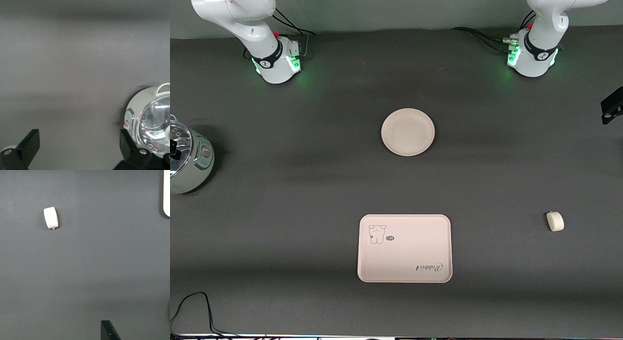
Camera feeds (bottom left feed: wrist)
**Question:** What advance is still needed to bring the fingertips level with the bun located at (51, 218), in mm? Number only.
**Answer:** 405

